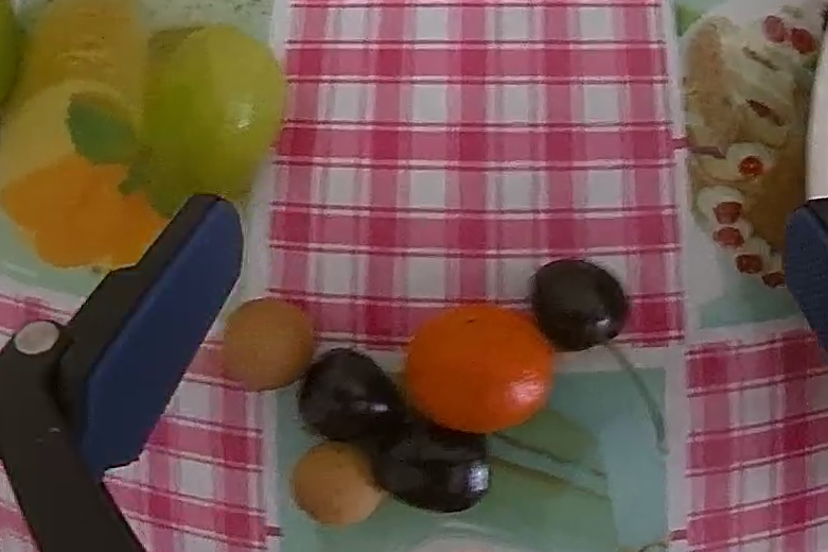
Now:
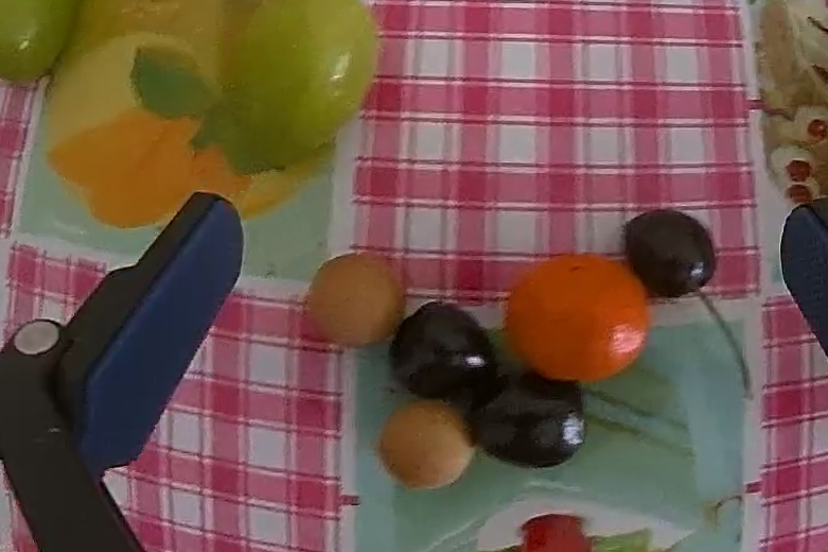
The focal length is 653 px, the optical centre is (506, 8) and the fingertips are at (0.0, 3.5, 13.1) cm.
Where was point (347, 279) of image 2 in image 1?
[256, 324]
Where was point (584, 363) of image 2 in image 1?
[479, 416]
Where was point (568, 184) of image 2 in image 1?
[479, 229]
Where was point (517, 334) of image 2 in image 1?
[414, 385]
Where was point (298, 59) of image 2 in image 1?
[205, 109]
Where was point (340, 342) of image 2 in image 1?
[252, 384]
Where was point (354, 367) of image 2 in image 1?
[274, 406]
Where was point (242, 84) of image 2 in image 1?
[155, 134]
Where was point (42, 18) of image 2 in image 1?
out of view
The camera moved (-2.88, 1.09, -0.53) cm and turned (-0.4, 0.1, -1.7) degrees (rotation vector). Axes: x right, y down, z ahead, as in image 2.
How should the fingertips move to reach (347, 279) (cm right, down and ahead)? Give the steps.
Same point in image 1: (256, 324)
Lens distortion: too large to triangulate
Depth by eye ≈ 15.4 cm
Right of the camera ≈ -4.1 cm
Down from the camera ≈ 7.0 cm
From the fingertips = (right, down, depth) - fingertips = (-4.1, 7.0, 15.4) - (0.0, 3.5, 13.1) = (-4.1, 3.5, 2.3) cm
Between the fingers? no
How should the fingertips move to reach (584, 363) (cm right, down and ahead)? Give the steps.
Same point in image 1: (479, 416)
Lens distortion: too large to triangulate
Depth by eye ≈ 14.2 cm
Right of the camera ≈ 1.9 cm
Down from the camera ≈ 8.7 cm
From the fingertips = (right, down, depth) - fingertips = (1.9, 8.7, 14.2) - (0.0, 3.5, 13.1) = (1.9, 5.2, 1.1) cm
Between the fingers? no
